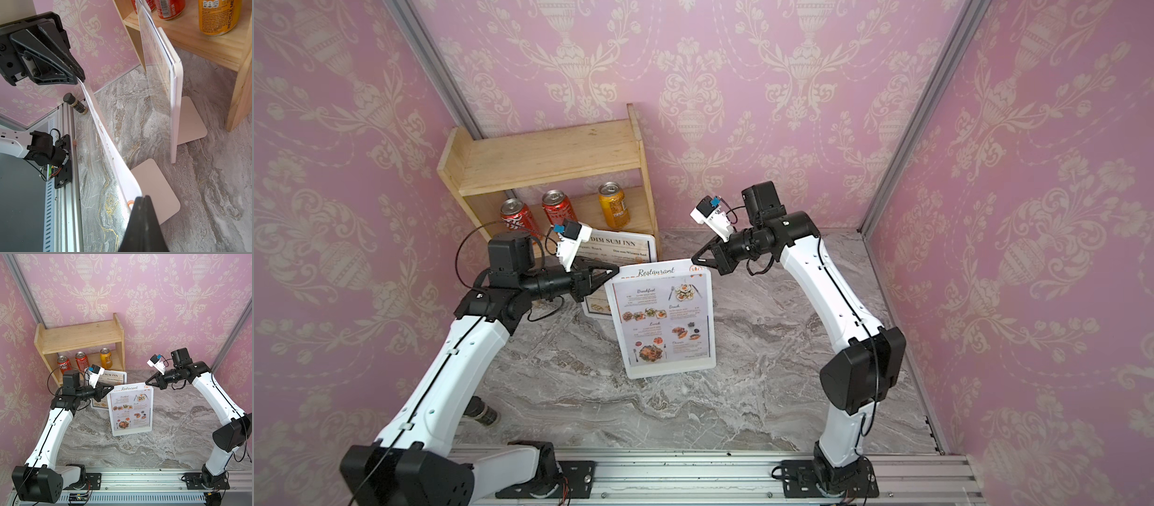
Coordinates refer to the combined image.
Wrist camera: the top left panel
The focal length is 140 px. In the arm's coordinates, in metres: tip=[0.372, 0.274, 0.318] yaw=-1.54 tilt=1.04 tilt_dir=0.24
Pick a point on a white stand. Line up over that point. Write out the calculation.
White stand: at (155, 187)
Where the gripper would land: (183, 212)
Gap right in the picture ~ -0.067 m
Gap up in the picture ~ 0.056 m
Picture right, in the arm's axes = (cos(yaw), sin(yaw)) = (cos(-1.54), sin(-1.54)) = (0.031, -1.000)
Picture up, in the arm's axes = (-sin(yaw), cos(yaw)) = (1.000, 0.031)
Move = gap right * picture right + gap up * picture up = -0.067 * (0.031, -1.000) + 0.056 * (1.000, 0.031) = (0.054, 0.069) m
Target = tip + move = (0.372, 0.274) + (0.054, 0.069) = (0.426, 0.343) m
Distance to move = sqrt(0.054**2 + 0.069**2) = 0.088 m
Lined up before the move (within 0.02 m)? 0.088 >= 0.02, so no
